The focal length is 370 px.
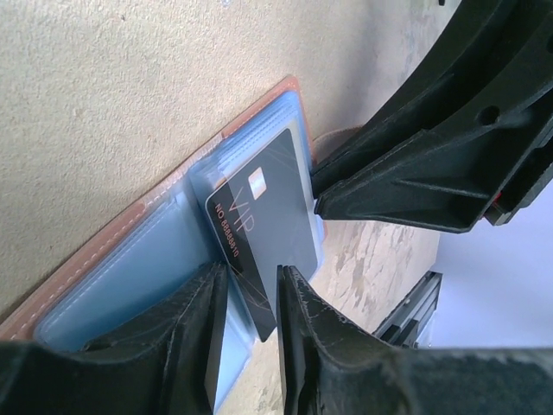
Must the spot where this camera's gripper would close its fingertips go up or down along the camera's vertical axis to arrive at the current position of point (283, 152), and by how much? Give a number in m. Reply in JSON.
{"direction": "up", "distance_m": 0.048}

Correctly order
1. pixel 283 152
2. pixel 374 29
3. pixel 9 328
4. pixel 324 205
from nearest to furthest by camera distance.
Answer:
pixel 9 328
pixel 283 152
pixel 324 205
pixel 374 29

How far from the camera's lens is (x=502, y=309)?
66.0cm

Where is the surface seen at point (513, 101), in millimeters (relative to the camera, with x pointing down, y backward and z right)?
(-42, -148, 94)

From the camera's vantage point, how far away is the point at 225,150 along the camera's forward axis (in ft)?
0.440

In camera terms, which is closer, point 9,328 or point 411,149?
point 9,328

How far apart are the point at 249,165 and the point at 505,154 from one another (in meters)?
0.117

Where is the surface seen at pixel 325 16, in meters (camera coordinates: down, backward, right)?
(-0.100, -0.196, 0.026)

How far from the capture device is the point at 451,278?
704 millimetres

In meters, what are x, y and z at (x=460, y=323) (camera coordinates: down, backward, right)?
(0.218, -0.703, 0.347)

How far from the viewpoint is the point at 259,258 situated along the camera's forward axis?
15.8 centimetres

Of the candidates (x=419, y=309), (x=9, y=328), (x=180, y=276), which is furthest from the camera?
(x=419, y=309)

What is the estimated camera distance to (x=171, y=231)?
0.125m

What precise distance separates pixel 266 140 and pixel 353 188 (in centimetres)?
5.0

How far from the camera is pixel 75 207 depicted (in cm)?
10.1

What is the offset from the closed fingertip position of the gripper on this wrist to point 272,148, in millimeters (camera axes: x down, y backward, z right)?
(-49, -2, 9)

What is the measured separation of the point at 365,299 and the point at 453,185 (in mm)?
191

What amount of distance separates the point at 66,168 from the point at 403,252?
1.329ft

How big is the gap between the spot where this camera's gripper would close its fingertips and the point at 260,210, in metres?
0.024

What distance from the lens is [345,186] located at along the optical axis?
175mm

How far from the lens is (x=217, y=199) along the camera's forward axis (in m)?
0.129

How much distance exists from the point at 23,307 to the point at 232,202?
7.0cm

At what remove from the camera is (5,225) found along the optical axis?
3.41 inches

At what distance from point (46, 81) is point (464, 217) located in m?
0.188

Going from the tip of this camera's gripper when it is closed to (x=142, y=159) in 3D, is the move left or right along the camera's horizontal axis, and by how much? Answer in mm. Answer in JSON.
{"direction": "left", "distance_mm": 32}

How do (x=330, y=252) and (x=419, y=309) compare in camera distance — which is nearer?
(x=330, y=252)

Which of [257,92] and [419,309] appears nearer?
[257,92]
